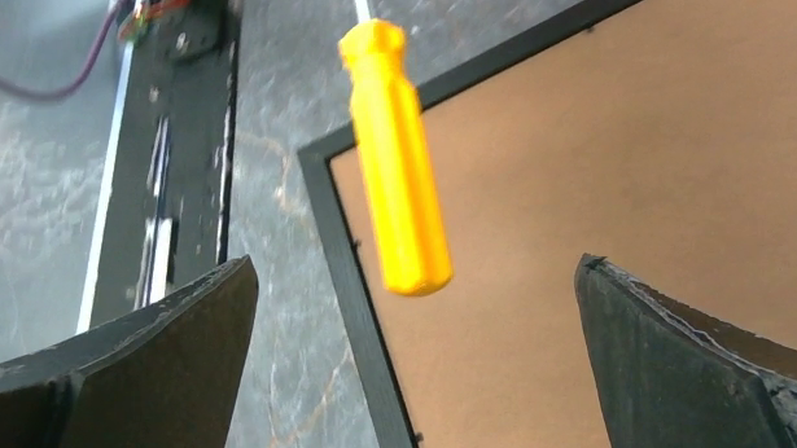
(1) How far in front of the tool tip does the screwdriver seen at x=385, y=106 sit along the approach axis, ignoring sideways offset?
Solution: 2.1 cm.
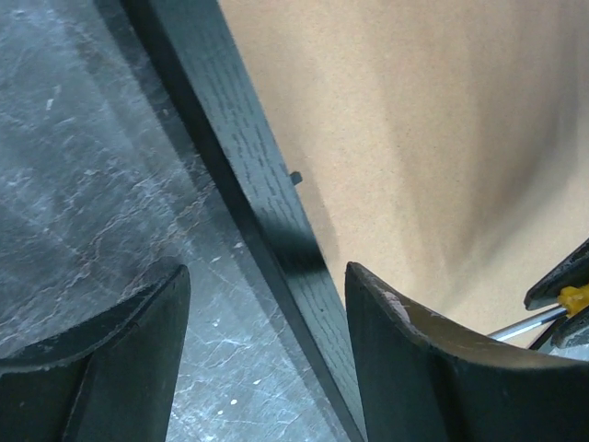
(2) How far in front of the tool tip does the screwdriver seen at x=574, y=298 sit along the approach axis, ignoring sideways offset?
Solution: 0.6 cm.
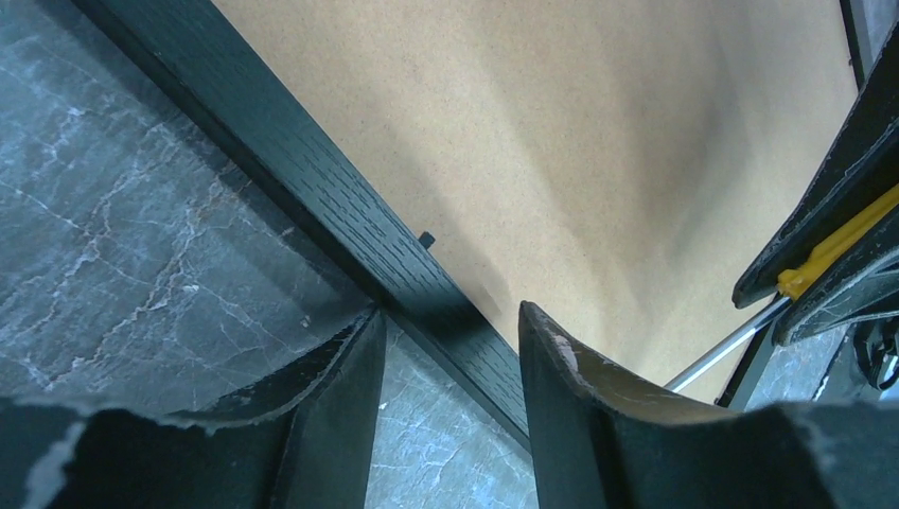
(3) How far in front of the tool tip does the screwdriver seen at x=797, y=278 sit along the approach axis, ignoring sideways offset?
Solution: 2.2 cm.
